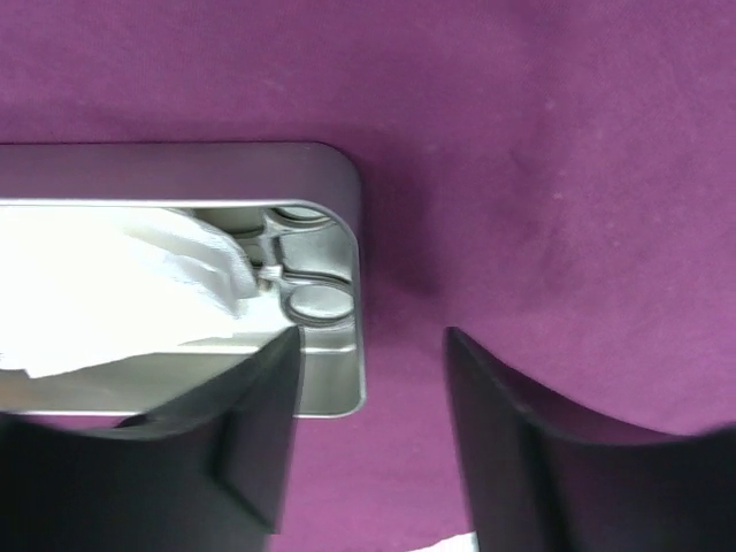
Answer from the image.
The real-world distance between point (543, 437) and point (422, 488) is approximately 22.0 cm.
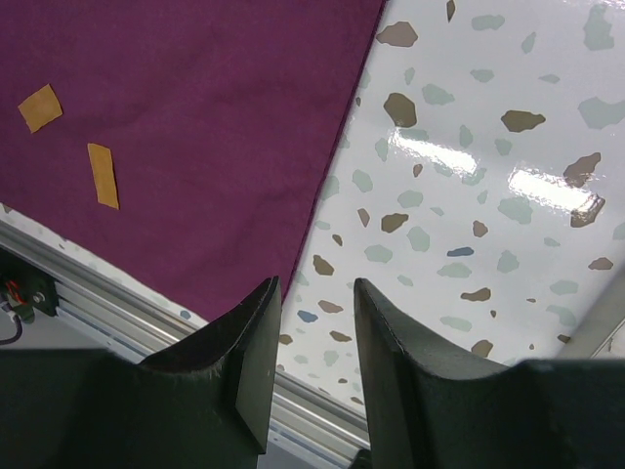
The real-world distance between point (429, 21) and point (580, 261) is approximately 15.5 cm.
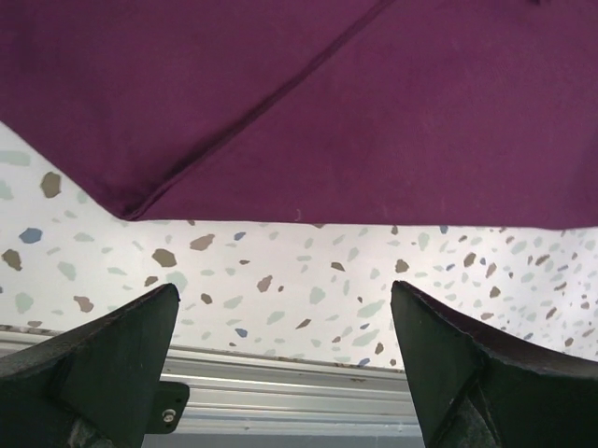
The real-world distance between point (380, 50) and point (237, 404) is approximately 39.2 cm.
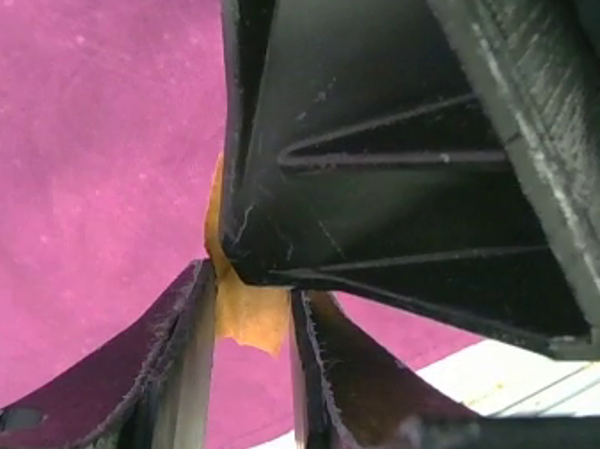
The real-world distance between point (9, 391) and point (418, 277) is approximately 23.4 cm.
